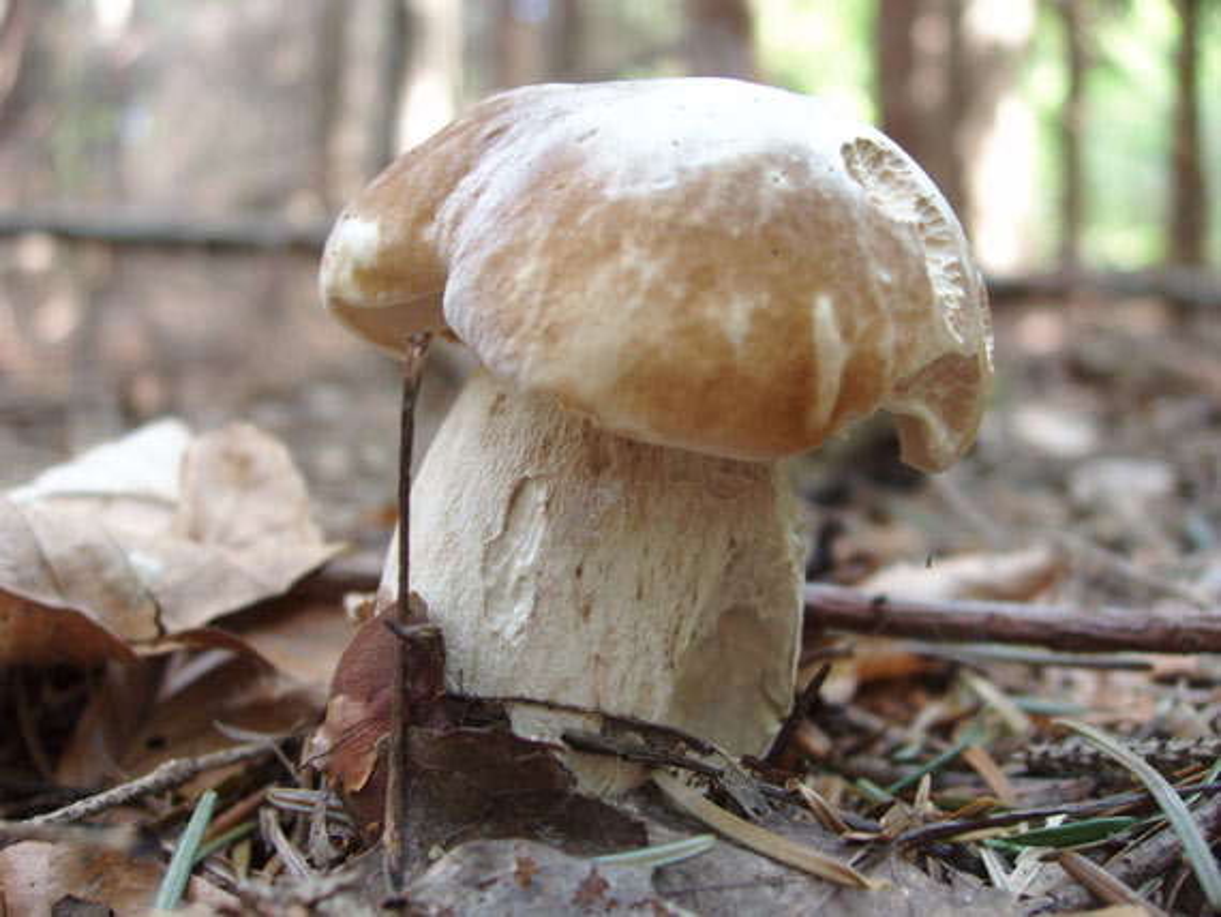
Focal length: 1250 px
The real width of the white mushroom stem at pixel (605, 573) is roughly 55 millimetres.
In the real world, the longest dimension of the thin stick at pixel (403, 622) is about 63 millimetres.
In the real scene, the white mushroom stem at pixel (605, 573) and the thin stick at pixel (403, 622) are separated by 26 millimetres, point to point.
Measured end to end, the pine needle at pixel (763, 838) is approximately 30 millimetres.
